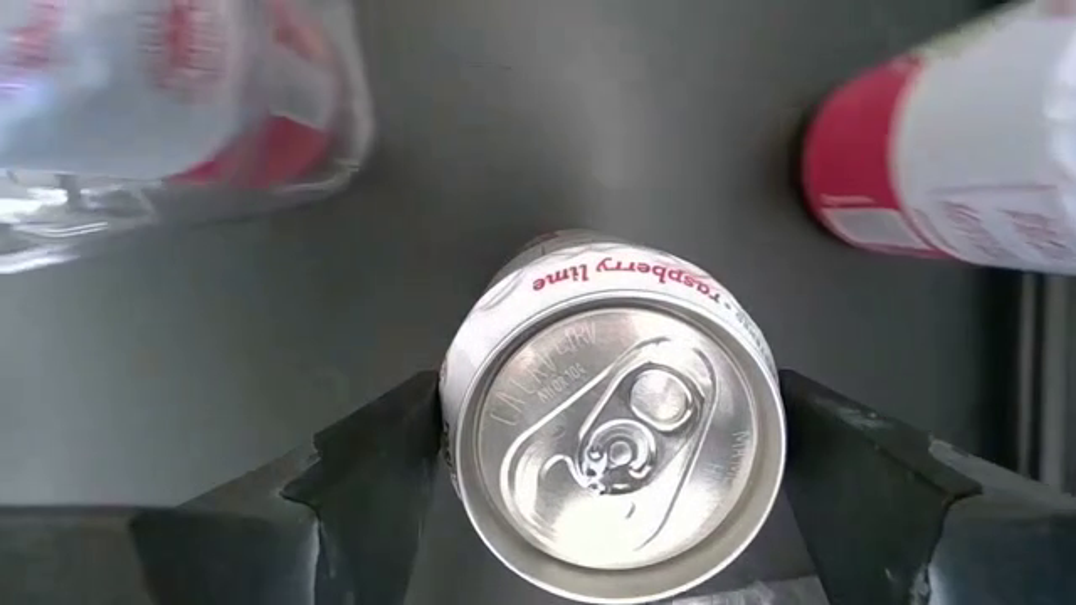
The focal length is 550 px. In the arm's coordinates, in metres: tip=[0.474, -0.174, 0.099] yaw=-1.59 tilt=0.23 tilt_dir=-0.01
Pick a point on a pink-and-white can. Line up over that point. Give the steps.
Pink-and-white can: at (612, 409)
Going straight down, the gripper lands at: (595, 397)
Offset right in the picture ≈ 0.001 m
Offset up in the picture ≈ 0.004 m
Picture right, in the arm's axes = (cos(yaw), sin(yaw)) = (cos(-1.59), sin(-1.59)) = (-0.019, -1.000)
Picture up, in the arm's axes = (-sin(yaw), cos(yaw)) = (1.000, -0.019)
Move = offset right × picture right + offset up × picture up = 0.001 × (-0.019, -1.000) + 0.004 × (1.000, -0.019) = (0.004, -0.001) m
Goal = tip + move = (0.474, -0.174) + (0.004, -0.001) = (0.478, -0.175) m
Distance to move = √(0.004² + (-0.001)²) = 0.004 m
Lined up before moving (within 0.02 m)? 0.004 < 0.02, so yes
